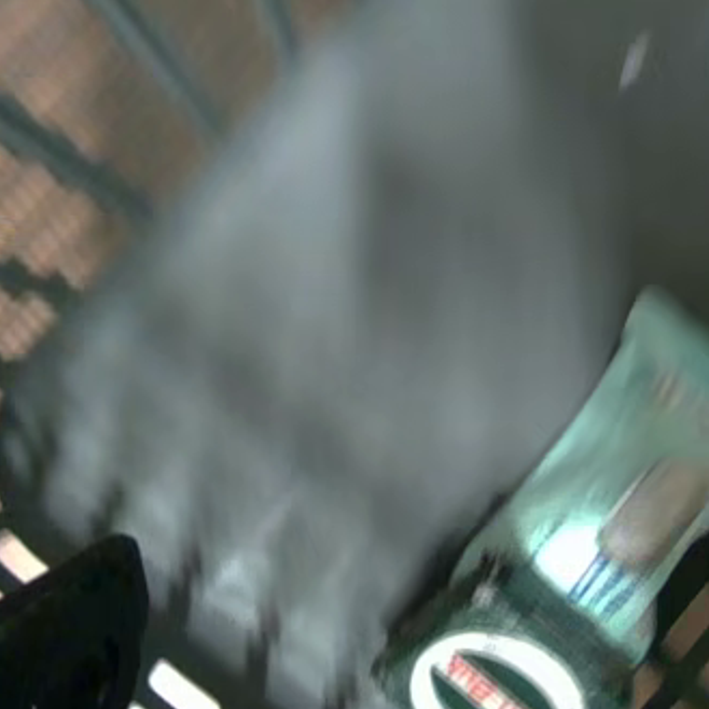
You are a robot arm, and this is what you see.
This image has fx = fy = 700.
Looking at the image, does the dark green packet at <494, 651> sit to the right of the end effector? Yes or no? yes
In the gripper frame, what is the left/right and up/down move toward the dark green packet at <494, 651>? The sideways and vertical offset from the gripper's axis to the dark green packet at <494, 651> is 0.8 inches right and 4.4 inches down.
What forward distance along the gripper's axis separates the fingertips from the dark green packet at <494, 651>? In the gripper's forward direction, the gap from the tips to the dark green packet at <494, 651> measures 3.1 inches.
